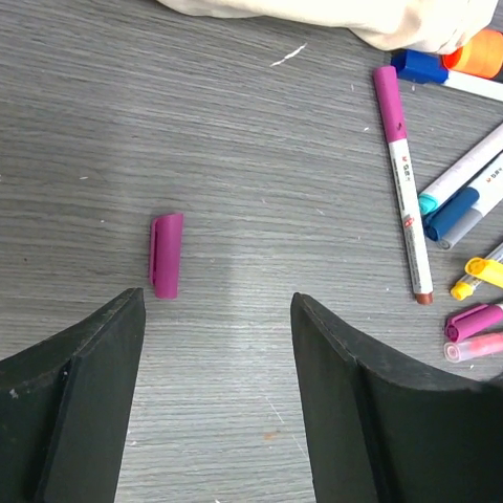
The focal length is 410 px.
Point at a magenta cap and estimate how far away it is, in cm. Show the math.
Pixel: (167, 225)
Edge pixels: (163, 298), (167, 215)
Size in the image = sqrt((167 - 163)**2 + (298 - 215)**2) = 83 px
True size ~ 4.0 cm
Distance from the camera = focal length * true size / size in the image = 410 * 4.0 / 83 = 19.8 cm
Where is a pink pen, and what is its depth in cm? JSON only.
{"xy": [477, 346], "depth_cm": 26.1}
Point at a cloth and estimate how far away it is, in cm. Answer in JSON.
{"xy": [437, 26], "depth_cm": 21.2}
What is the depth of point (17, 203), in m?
0.186
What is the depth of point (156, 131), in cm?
20.3
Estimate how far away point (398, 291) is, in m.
0.251
